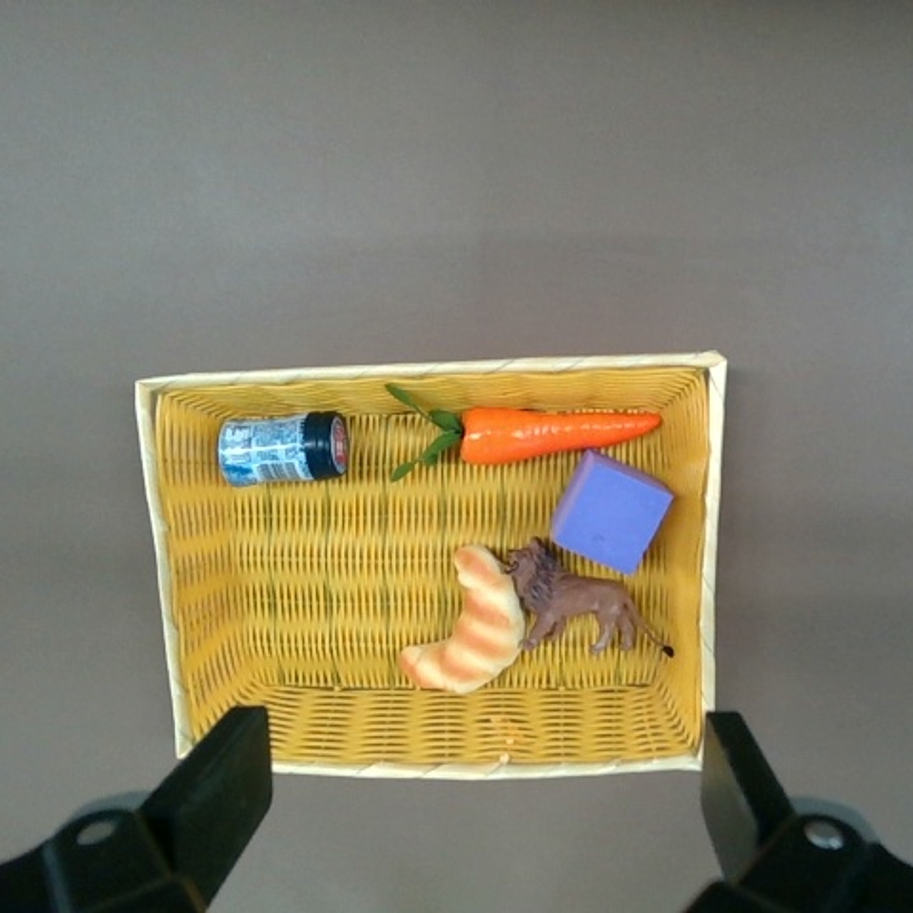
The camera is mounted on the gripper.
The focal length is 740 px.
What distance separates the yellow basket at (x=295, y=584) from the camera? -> 566 millimeters
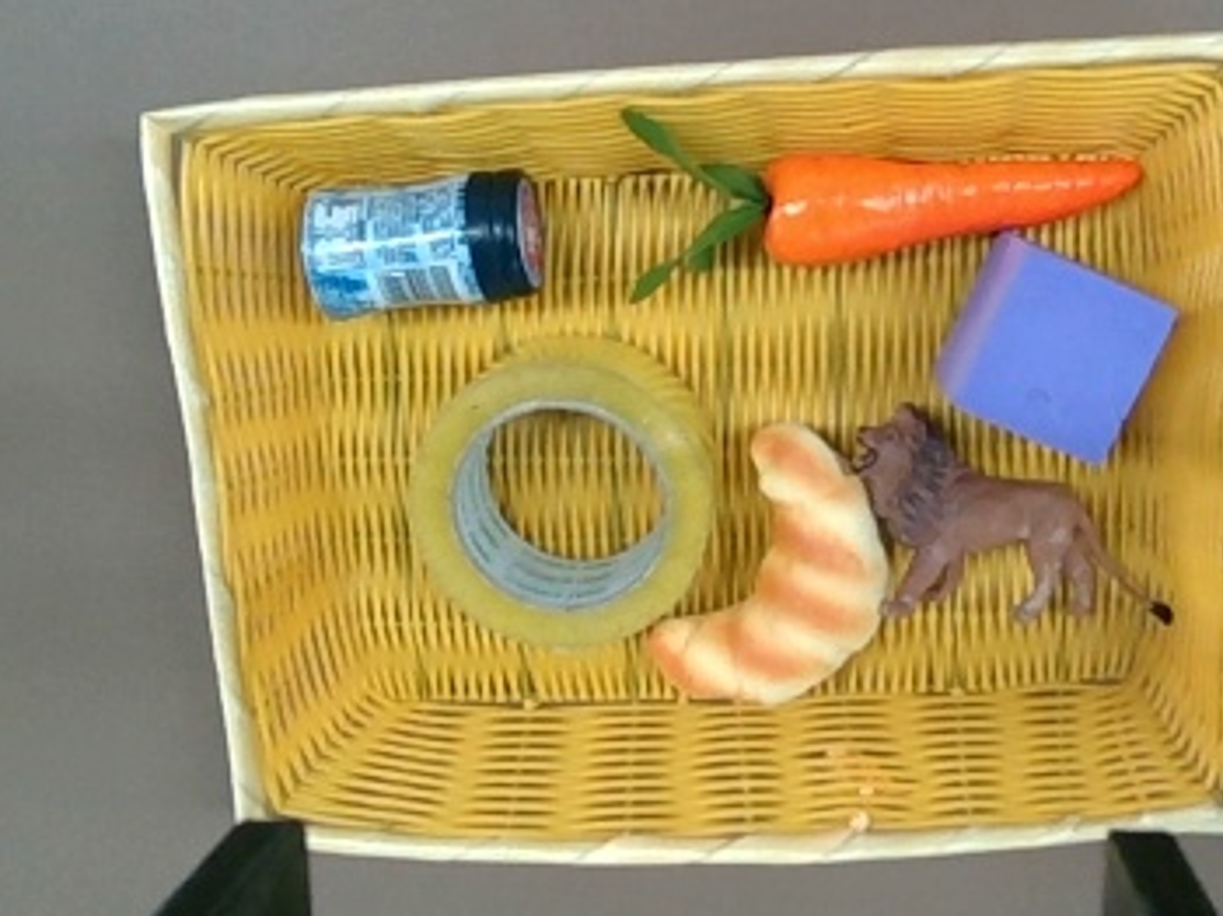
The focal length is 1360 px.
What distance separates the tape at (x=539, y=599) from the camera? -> 511 millimeters
